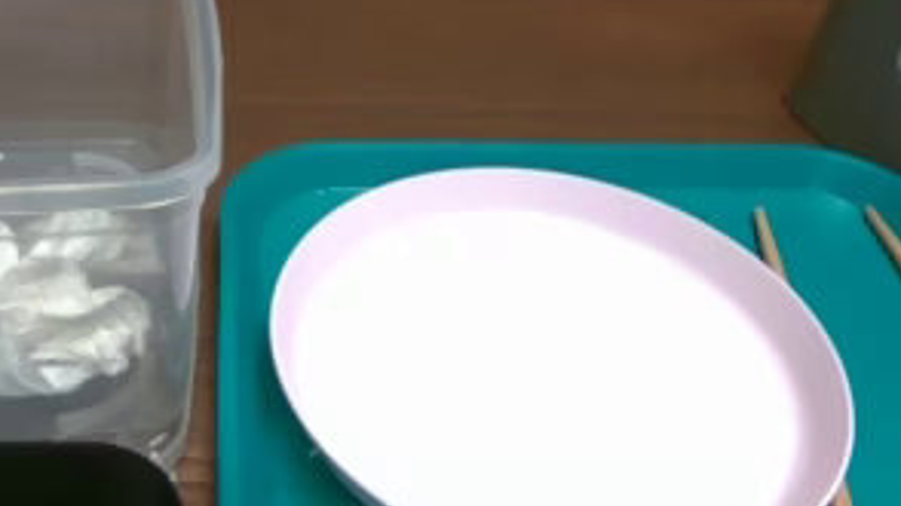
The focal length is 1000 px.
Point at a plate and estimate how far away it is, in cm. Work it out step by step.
Pixel: (562, 375)
Edge pixels: (270, 310), (847, 454)
Span in the image = √((847 − 270)² + (454 − 310)²) = 595 px
True span ≈ 18.2 cm
Depth = focal length × true span / span in the image = 1000 × 18.2 / 595 = 30.6 cm
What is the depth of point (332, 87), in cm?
49.0
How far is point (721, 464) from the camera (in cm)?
30.8
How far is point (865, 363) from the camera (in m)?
0.356
